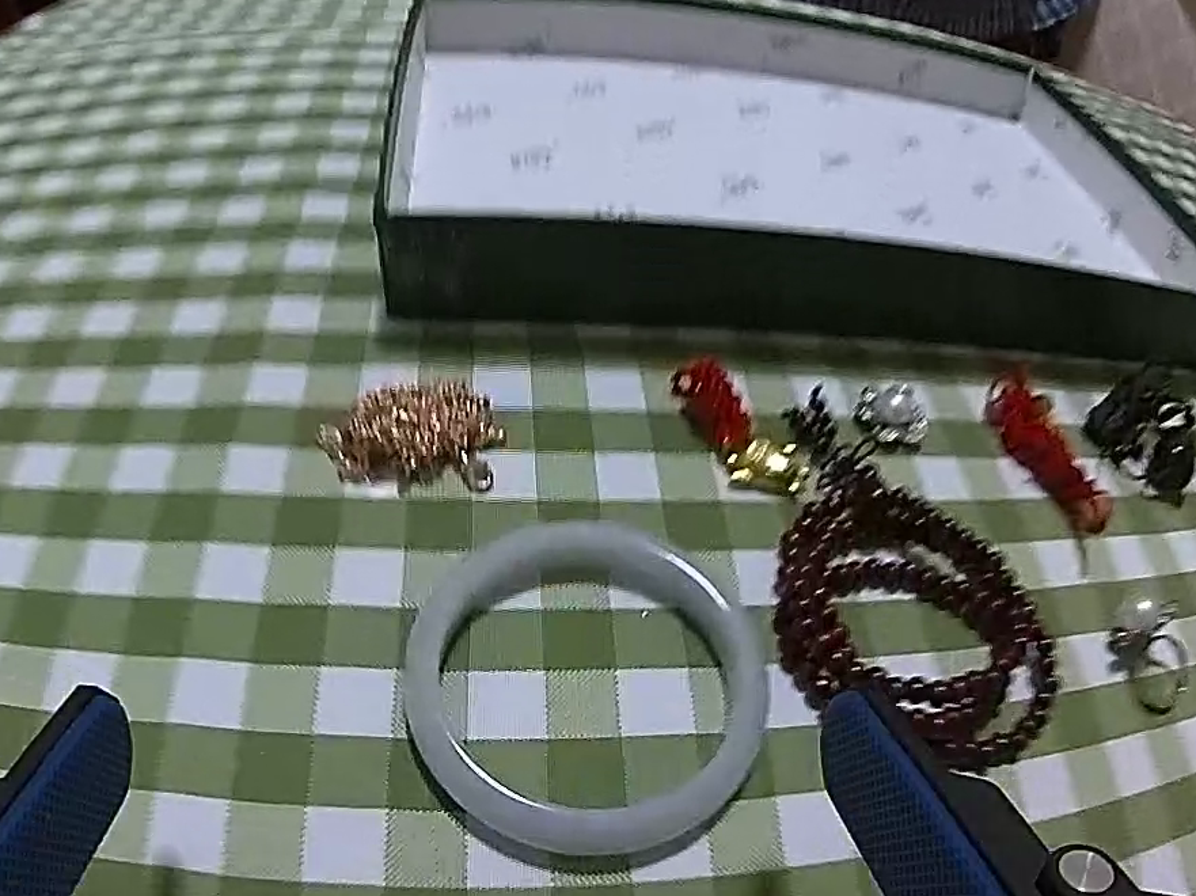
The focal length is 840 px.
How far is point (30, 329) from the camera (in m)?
0.224
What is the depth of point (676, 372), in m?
0.209
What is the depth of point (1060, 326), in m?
0.221
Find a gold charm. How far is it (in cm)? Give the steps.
Pixel: (406, 433)
Edge pixels: (322, 428), (505, 438)
Size in pixels = sqrt((505 - 322)**2 + (438 - 428)**2) = 183 px
Actual size ~ 4.4 cm
Distance = focal length * actual size / size in pixels = 840 * 4.4 / 183 = 20.2 cm
